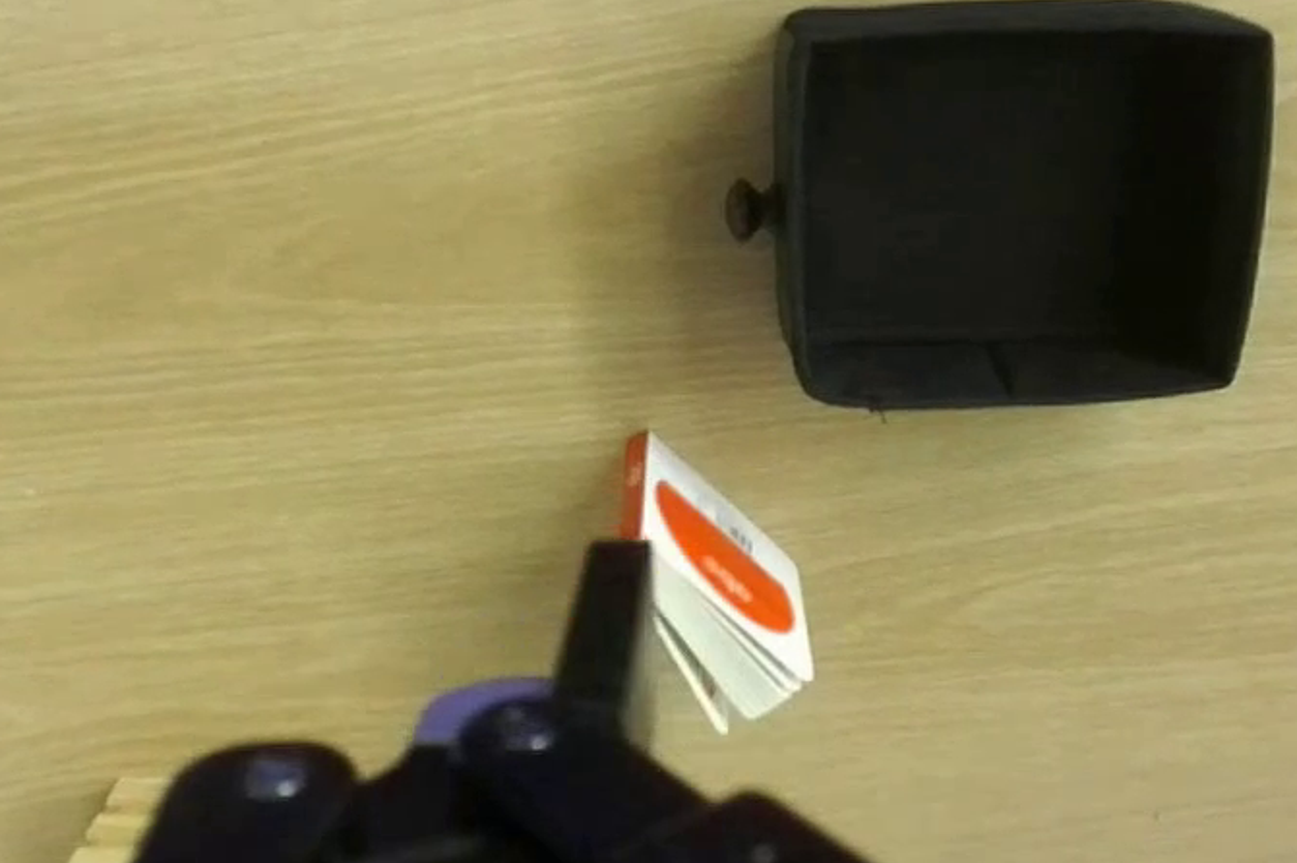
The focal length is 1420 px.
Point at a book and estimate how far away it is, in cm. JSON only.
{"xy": [730, 573], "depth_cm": 53.8}
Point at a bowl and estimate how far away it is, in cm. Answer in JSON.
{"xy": [1026, 380], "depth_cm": 53.6}
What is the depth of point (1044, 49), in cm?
53.7
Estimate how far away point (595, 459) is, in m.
0.60
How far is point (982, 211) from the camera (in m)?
0.56
